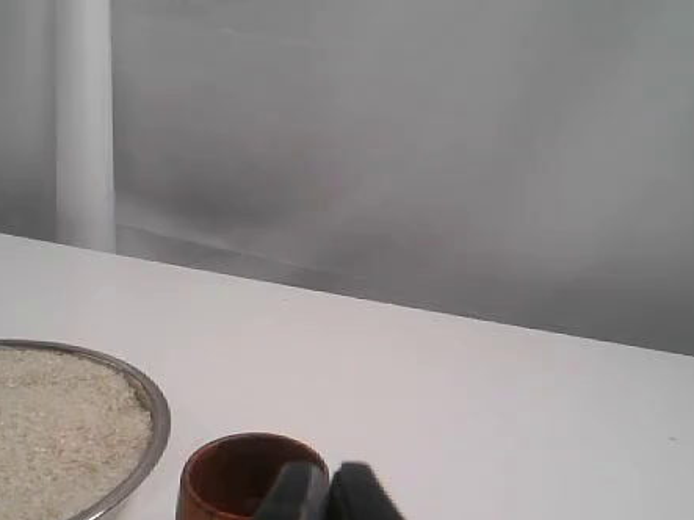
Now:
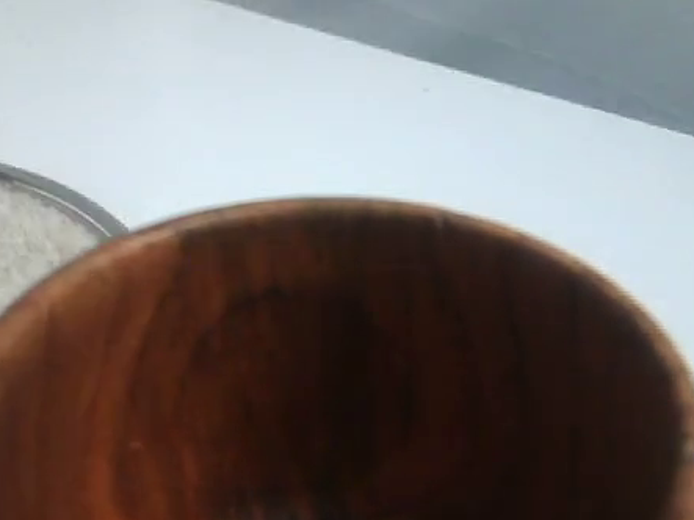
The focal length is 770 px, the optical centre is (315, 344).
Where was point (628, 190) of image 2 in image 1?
[407, 340]
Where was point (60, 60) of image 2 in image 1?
[55, 302]
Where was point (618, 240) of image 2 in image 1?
[401, 363]
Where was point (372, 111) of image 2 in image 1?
[255, 314]
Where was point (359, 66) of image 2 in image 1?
[244, 292]
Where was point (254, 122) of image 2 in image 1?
[184, 324]
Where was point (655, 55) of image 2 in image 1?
[426, 276]
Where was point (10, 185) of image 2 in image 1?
[59, 353]
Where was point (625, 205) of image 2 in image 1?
[405, 348]
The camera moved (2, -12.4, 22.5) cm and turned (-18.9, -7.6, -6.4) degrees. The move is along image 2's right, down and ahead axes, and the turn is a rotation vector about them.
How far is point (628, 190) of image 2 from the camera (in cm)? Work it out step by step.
Same point in image 1: (407, 340)
Lens distortion: small
Corrected for the turn = (407, 340) rotated by (18.9, 7.6, 6.4) degrees = (537, 90)
Parallax in y = 90 − 190 = -100 px
Pixels from centre = 90 − 344 = -254 px
Depth = (focal length × move down − pixels from centre × move ahead) ÷ parallax = (770 × (-12.4) − (-254) × 22.5) ÷ (-100) = (-9548 − (-5715)) ÷ (-100) = -3833 ÷ (-100) = 38.3 cm
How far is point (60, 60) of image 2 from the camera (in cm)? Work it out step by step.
Same point in image 1: (55, 302)
Lens distortion: small
Corrected for the turn = (55, 302) rotated by (18.9, 7.6, 6.4) degrees = (170, 14)
Parallax in x = 170 − 60 = 110 px
Pixels from centre = 170 − 315 = -145 px
Depth = (focal length × move right − pixels from centre × move ahead) ÷ parallax = (770 × 2 − (-145) × 22.5) ÷ 110 = (1540 − (-3262.5)) ÷ 110 = 4802.5 ÷ 110 = 43.7 cm
